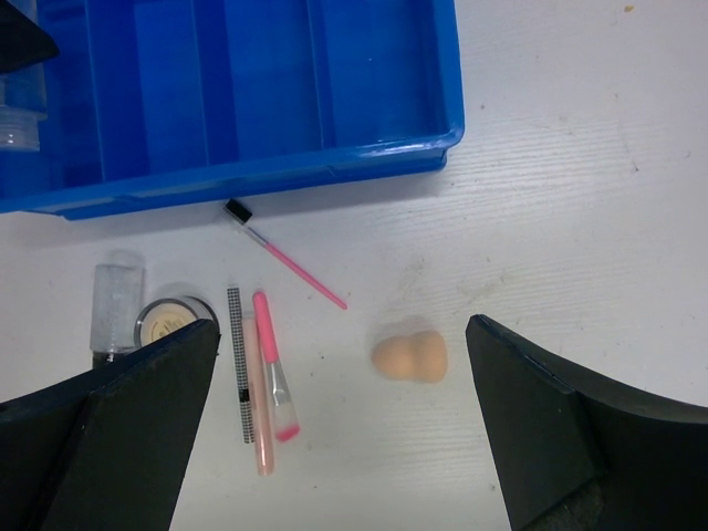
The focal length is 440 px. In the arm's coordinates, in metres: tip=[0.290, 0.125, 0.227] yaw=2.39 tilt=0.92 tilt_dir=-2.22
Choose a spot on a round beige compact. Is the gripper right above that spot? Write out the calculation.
Round beige compact: at (163, 315)
Spot straight below the gripper: (387, 302)
Offset right in the picture ≈ -0.178 m
Offset up in the picture ≈ -0.007 m
Picture right, in the arm's axes = (cos(yaw), sin(yaw)) = (cos(2.39), sin(2.39)) = (-0.731, 0.683)
Picture up, in the arm's axes = (-sin(yaw), cos(yaw)) = (-0.683, -0.731)
Move = offset right × picture right + offset up × picture up = -0.178 × (-0.731, 0.683) + (-0.007) × (-0.683, -0.731) = (0.135, -0.116) m
Goal = tip + move = (0.290, 0.125) + (0.135, -0.116) = (0.425, 0.009) m
Distance to move = √(0.135² + (-0.116)²) = 0.178 m
Lined up (within 0.02 m)? 0.178 ≥ 0.02, so no
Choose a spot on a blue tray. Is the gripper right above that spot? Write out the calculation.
Blue tray: at (183, 100)
Spot straight below the gripper: (387, 302)
Offset right in the picture ≈ -0.169 m
Offset up in the picture ≈ 0.173 m
Picture right, in the arm's axes = (cos(yaw), sin(yaw)) = (cos(2.39), sin(2.39)) = (-0.731, 0.683)
Picture up, in the arm's axes = (-sin(yaw), cos(yaw)) = (-0.683, -0.731)
Move = offset right × picture right + offset up × picture up = -0.169 × (-0.731, 0.683) + 0.173 × (-0.683, -0.731) = (0.005, -0.242) m
Goal = tip + move = (0.290, 0.125) + (0.005, -0.242) = (0.295, -0.117) m
Distance to move = √(0.005² + (-0.242)²) = 0.242 m
Lined up (within 0.02 m)? 0.242 ≥ 0.02, so no
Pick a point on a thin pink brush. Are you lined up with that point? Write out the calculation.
Thin pink brush: at (285, 426)
Spot straight below the gripper: (387, 302)
Offset right in the picture ≈ -0.085 m
Offset up in the picture ≈ -0.100 m
Picture right, in the arm's axes = (cos(yaw), sin(yaw)) = (cos(2.39), sin(2.39)) = (-0.731, 0.683)
Picture up, in the arm's axes = (-sin(yaw), cos(yaw)) = (-0.683, -0.731)
Move = offset right × picture right + offset up × picture up = -0.085 × (-0.731, 0.683) + (-0.100) × (-0.683, -0.731) = (0.130, 0.015) m
Goal = tip + move = (0.290, 0.125) + (0.130, 0.015) = (0.420, 0.140) m
Distance to move = √(0.130² + 0.015²) = 0.131 m
Lined up (within 0.02 m)? 0.131 ≥ 0.02, so no
